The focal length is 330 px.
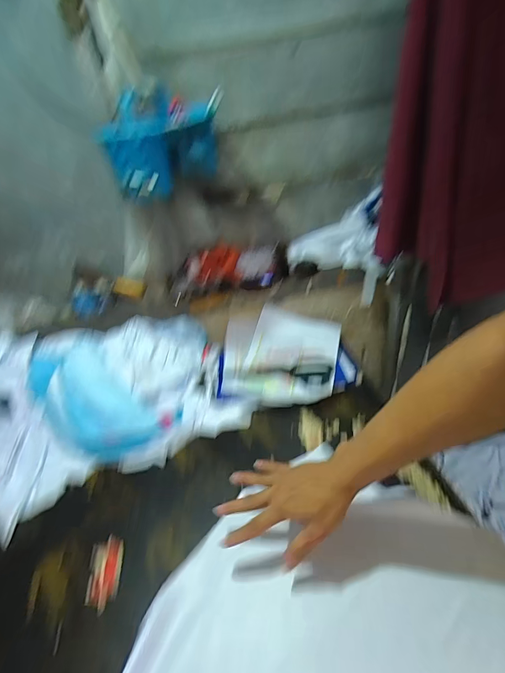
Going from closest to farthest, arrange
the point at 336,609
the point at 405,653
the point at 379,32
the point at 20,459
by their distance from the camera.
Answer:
the point at 405,653
the point at 336,609
the point at 20,459
the point at 379,32

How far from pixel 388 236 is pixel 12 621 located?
93.8 centimetres

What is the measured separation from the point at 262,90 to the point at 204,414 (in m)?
0.735

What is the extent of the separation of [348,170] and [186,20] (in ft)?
1.458

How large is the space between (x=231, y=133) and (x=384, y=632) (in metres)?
0.844

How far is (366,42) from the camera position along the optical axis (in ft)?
2.340

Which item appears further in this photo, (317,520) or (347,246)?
(347,246)

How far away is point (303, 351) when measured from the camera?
2.608 feet

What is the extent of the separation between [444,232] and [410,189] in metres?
0.153

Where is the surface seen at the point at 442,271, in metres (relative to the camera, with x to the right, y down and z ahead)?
(0.470, -0.162, 0.824)

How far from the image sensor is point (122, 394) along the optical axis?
70.1cm

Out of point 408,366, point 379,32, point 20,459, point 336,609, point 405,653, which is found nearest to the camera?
point 405,653

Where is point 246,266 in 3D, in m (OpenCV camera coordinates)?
(-0.015, -0.178, 0.852)

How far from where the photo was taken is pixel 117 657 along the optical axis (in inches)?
16.30

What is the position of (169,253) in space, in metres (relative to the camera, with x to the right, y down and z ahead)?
(-0.199, -0.197, 0.798)

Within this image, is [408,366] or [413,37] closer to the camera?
[413,37]

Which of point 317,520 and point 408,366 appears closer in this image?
point 317,520

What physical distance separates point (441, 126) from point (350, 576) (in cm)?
78.0

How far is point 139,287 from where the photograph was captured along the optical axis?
32.05 inches

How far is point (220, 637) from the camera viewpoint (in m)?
0.393

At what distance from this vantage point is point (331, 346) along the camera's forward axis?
0.808 m

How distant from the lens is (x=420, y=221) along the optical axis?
2.438ft

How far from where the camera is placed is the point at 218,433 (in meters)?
0.669
